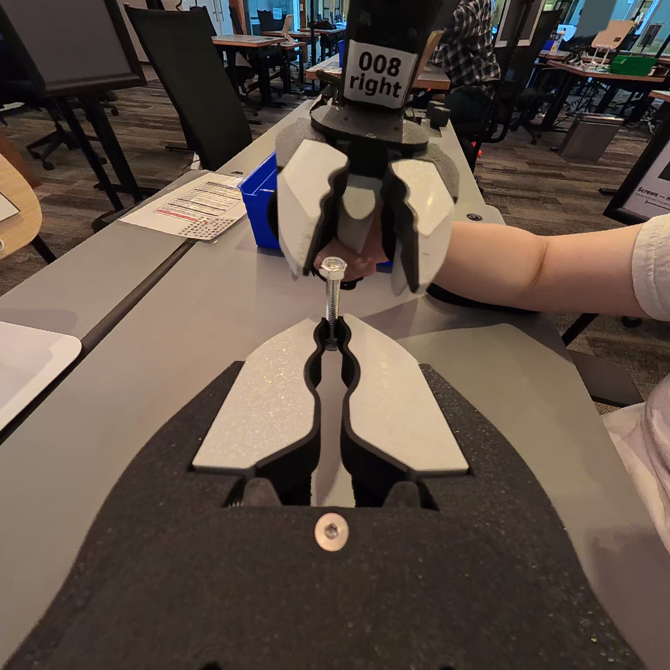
* **estimated 3D distance, the spot at pixel (339,458) to the spot at pixel (306,242) (cm):** 21.7
* **depth to the spot at pixel (590,222) (cm):** 222.4
* **depth difference (the spot at pixel (109,274) farther than the spot at pixel (339,458)) (cm):** 16.0
* **the spot at pixel (48,538) vs the spot at pixel (306,242) nearer:** spot at pixel (306,242)
* **farther item, the spot at pixel (643,384) vs the spot at pixel (638,15):** spot at pixel (638,15)
